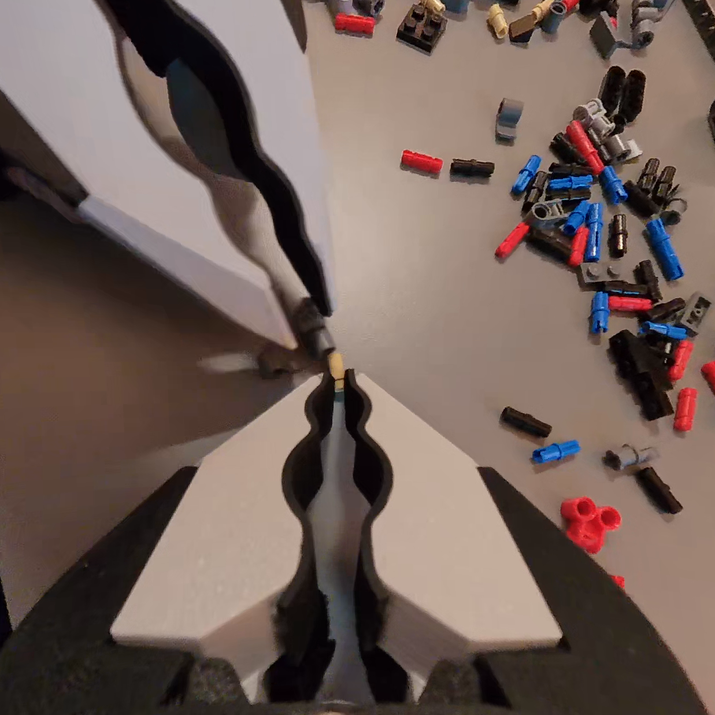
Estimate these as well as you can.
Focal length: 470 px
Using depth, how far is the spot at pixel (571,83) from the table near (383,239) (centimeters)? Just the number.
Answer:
11.2
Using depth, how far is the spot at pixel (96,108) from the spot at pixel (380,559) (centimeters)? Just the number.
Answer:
10.3
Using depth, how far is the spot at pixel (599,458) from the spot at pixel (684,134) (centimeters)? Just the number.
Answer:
14.7
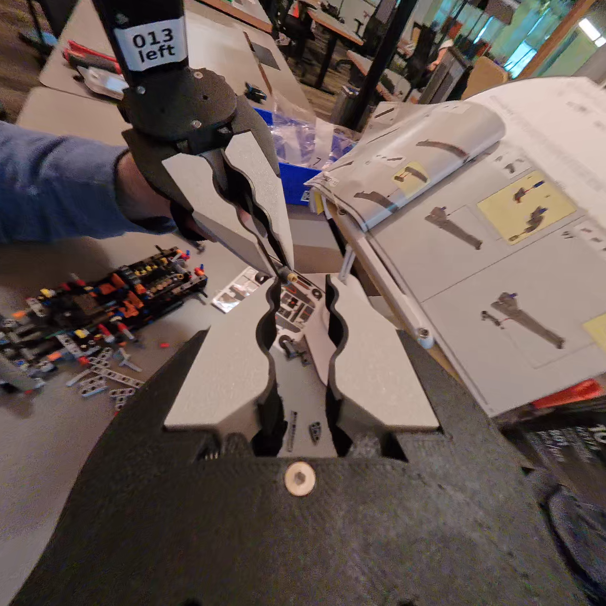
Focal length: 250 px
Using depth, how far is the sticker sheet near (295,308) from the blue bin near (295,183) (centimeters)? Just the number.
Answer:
29.3
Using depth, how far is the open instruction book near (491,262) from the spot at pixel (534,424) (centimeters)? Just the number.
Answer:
21.3
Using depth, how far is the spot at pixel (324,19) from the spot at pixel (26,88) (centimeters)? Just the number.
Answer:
324.0
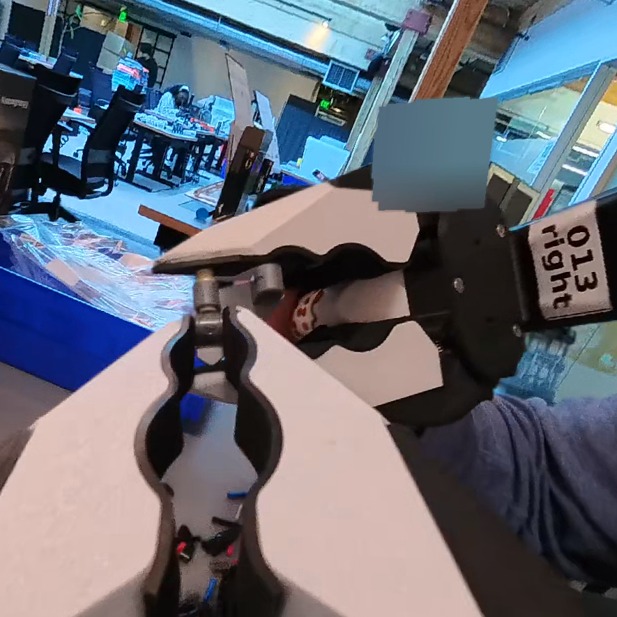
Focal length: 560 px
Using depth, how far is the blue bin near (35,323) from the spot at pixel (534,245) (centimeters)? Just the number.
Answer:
44.4
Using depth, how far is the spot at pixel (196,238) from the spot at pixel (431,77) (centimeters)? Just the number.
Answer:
421.8
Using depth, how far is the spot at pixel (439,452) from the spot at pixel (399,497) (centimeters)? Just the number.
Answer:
31.4
